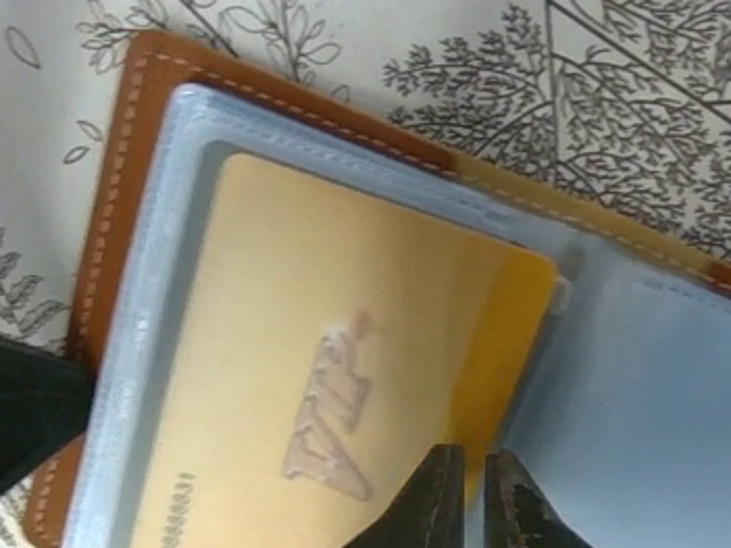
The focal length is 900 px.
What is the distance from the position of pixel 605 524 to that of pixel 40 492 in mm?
110

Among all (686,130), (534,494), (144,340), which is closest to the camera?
(534,494)

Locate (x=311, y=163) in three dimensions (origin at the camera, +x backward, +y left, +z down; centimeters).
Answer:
(-15.0, 0.8, -1.7)

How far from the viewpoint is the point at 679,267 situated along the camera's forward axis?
140 mm

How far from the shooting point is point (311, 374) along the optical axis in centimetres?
15.6

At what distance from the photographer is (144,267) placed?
0.528 ft

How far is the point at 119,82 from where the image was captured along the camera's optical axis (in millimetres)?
164

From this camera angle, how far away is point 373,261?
0.489 ft

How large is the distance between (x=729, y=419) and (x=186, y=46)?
10.9 centimetres

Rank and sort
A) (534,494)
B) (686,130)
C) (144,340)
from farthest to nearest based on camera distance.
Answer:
(144,340) > (686,130) > (534,494)

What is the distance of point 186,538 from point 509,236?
0.085 meters

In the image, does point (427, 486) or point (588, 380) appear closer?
point (427, 486)

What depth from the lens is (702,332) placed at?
0.448 feet

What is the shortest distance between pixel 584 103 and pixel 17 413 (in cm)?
10.6

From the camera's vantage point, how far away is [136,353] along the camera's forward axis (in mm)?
163

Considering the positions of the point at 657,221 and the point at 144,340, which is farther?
the point at 144,340

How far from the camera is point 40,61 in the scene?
168 mm

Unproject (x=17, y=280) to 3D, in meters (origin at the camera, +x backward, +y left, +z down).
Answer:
(-0.178, 0.064, 0.002)

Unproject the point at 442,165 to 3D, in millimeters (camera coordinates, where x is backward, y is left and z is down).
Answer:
(-149, -13, -17)

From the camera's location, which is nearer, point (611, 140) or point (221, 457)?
point (611, 140)

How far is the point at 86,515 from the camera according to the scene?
173mm

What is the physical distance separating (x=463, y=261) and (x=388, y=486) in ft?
0.142
